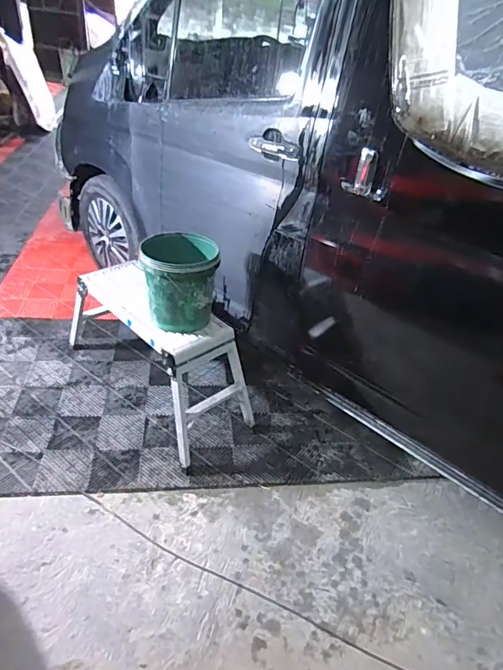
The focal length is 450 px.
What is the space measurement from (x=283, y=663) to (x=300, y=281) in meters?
1.354

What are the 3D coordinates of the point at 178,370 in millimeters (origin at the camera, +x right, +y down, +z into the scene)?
(-281, 138, 1729)

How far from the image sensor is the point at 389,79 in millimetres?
1308

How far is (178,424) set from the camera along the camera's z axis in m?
1.793

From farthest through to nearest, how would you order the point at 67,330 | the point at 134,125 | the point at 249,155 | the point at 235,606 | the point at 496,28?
the point at 67,330
the point at 134,125
the point at 249,155
the point at 235,606
the point at 496,28

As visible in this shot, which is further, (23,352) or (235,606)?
(23,352)

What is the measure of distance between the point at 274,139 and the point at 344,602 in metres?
1.648

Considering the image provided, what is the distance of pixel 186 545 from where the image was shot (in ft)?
5.366

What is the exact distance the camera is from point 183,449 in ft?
6.082

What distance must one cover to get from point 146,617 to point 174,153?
1877mm

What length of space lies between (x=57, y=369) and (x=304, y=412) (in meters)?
1.279

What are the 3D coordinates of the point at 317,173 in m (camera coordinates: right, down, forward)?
(0.231, -0.568, 1.568)

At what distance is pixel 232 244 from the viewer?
2.005 meters

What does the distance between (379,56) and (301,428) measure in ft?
4.919

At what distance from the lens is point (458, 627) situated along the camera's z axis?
4.865ft

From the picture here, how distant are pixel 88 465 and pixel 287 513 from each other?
0.836m

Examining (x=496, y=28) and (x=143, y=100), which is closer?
(x=496, y=28)

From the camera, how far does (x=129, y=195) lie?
8.271 ft

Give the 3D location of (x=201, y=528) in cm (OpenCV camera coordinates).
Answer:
(-18.9, 73.2, 168.5)

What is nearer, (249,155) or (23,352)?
(249,155)

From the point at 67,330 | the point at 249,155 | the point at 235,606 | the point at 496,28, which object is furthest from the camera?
the point at 67,330

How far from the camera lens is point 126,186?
2.492 meters

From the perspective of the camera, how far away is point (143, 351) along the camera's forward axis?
7.850 feet
